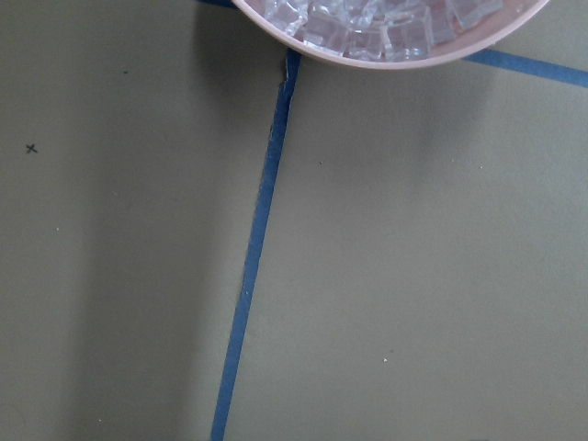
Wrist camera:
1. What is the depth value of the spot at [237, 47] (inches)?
Roughly 11.4 in.
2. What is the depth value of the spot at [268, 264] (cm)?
Roughly 30.9 cm.
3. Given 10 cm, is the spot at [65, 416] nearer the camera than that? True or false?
False.
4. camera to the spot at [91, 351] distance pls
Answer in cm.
Roughly 31.7 cm.
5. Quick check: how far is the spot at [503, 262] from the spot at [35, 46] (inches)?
Roughly 14.3 in.
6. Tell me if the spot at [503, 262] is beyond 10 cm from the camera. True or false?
True.
